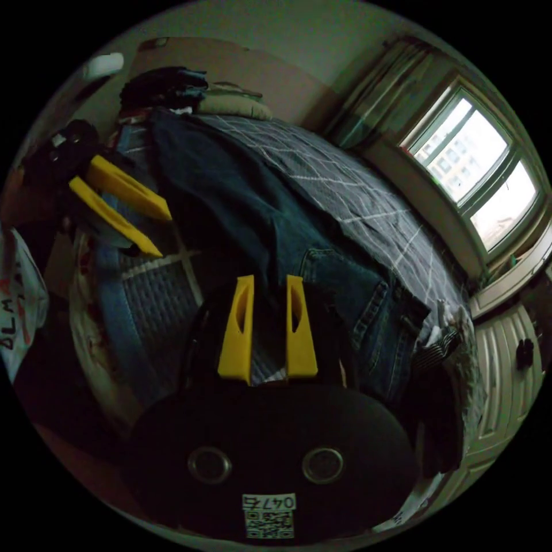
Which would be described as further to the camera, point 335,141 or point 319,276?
point 335,141

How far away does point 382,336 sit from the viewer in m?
0.304

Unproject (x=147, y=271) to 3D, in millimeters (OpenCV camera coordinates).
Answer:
(-226, -16, 226)

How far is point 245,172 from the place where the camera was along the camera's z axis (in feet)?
1.336

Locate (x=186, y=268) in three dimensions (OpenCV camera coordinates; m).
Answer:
(-0.163, -0.023, 0.260)

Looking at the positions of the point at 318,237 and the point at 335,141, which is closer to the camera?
the point at 318,237

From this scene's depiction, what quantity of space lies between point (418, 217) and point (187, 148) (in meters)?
2.479

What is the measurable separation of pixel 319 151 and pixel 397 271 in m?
1.050

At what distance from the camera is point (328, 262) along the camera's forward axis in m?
0.364

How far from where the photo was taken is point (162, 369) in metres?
0.179

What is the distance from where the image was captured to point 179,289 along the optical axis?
241 mm

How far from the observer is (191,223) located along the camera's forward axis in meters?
0.294

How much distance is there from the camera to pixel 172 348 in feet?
0.655

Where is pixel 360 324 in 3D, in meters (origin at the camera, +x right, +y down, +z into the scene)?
(0.165, 0.088, 0.298)

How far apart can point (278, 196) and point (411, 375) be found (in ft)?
1.956

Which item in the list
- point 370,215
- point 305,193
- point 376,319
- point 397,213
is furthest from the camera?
point 397,213

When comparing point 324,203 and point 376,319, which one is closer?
point 376,319

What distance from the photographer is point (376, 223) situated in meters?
0.702

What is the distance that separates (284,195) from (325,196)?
247mm

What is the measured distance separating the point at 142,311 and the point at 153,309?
1.8cm

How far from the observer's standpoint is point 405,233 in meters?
0.908

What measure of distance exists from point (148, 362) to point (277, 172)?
60.7 cm

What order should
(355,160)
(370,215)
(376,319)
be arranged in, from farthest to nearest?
(355,160), (370,215), (376,319)
